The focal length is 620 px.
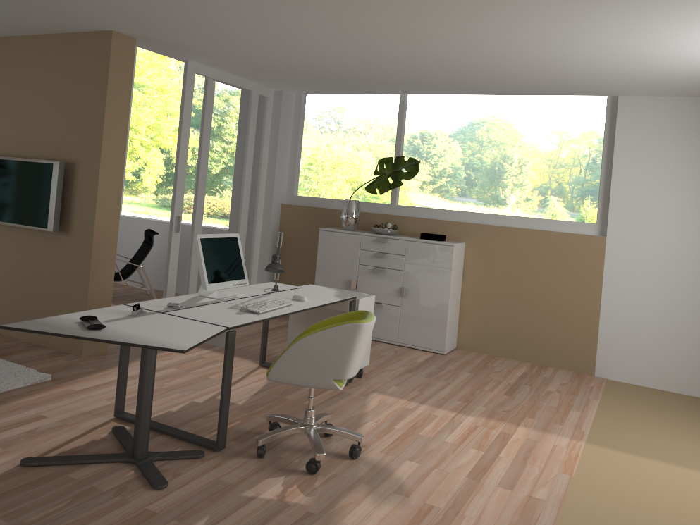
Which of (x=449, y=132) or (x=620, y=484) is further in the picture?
(x=449, y=132)

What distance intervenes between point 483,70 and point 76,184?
11.5 feet

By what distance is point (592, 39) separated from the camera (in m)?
3.88

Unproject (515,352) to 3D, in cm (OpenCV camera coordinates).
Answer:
(163, 88, 627)

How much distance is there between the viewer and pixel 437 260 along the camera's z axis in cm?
617

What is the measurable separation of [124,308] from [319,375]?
1.24 meters

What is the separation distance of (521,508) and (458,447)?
0.73m

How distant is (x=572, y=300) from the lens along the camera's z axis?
5.99 metres

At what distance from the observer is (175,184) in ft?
19.3

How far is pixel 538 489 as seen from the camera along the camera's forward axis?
349cm

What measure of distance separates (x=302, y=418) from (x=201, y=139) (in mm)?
3167

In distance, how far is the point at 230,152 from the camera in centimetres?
654

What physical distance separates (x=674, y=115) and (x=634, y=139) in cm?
39

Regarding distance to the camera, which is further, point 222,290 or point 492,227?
point 492,227

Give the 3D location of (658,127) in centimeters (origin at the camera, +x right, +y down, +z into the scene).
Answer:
(280, -122, 555)

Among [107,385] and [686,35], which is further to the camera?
[107,385]

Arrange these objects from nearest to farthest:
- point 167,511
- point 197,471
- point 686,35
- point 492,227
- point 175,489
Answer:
point 167,511, point 175,489, point 197,471, point 686,35, point 492,227

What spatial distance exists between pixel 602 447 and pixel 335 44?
11.1ft

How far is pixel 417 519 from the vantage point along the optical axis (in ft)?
10.0

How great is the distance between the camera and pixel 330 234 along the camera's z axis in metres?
6.69

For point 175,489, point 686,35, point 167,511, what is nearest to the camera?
point 167,511

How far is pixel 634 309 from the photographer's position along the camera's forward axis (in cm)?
576

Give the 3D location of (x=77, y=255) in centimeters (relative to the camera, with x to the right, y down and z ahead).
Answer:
(-221, -6, 505)
